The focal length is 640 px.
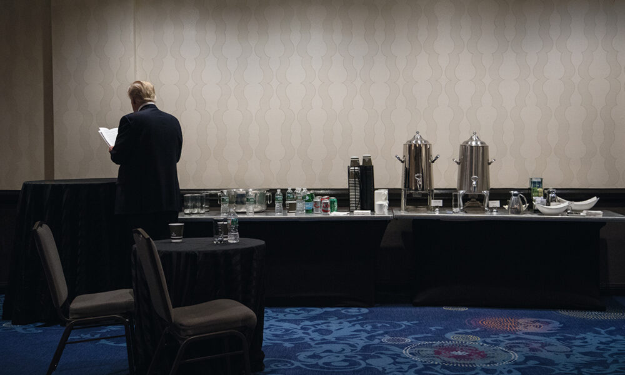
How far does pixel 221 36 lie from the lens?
565 cm

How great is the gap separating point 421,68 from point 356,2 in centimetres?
80

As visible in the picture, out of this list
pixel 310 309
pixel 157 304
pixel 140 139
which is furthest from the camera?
pixel 310 309

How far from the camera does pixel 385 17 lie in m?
5.55

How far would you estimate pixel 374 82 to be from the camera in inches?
219

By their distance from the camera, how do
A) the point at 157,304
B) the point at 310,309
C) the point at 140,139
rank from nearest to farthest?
1. the point at 157,304
2. the point at 140,139
3. the point at 310,309

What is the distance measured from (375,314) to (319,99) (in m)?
1.97

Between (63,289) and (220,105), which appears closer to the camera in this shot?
(63,289)

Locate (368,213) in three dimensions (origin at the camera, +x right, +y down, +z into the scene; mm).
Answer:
(429, 199, 4910)

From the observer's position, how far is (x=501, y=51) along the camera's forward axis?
5469 millimetres

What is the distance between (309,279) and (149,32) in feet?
8.59

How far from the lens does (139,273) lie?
3.12m

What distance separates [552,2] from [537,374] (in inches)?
134

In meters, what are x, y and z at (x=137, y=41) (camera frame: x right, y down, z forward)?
(-1.55, -1.30, 5.69)

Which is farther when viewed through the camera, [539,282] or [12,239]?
[12,239]

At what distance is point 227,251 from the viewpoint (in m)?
3.14

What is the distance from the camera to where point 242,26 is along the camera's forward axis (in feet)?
18.5

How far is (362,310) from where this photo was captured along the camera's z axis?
480cm

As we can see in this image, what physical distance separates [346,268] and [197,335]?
238 centimetres

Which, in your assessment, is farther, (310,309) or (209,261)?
(310,309)

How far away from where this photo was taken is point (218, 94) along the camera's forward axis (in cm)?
566

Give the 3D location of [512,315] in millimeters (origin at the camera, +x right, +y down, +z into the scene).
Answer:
(1430, 920, 4590)

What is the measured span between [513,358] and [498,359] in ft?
0.31
